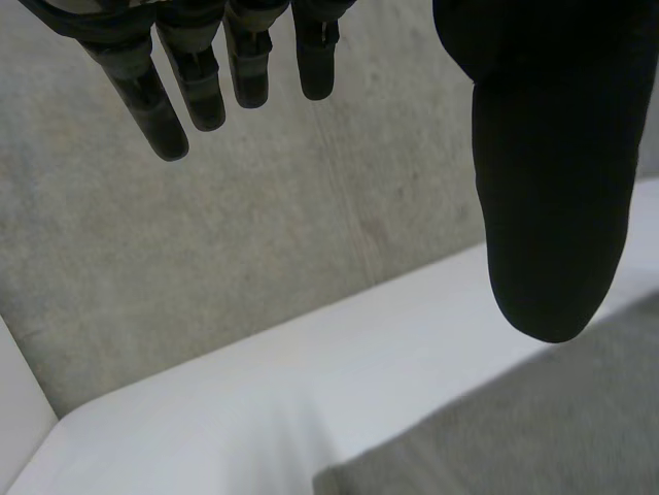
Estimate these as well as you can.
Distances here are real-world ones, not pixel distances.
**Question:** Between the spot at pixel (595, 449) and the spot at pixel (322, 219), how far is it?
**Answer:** 50.2cm.

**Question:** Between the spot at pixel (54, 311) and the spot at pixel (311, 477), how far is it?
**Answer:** 49.8cm.

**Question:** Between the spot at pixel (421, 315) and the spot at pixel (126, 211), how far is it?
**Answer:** 48.4cm.

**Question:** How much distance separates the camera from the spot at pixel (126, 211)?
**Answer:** 63.0cm.

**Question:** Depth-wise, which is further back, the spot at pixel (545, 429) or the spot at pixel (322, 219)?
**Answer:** The spot at pixel (322, 219).

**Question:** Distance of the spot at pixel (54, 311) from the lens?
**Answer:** 62.7cm.

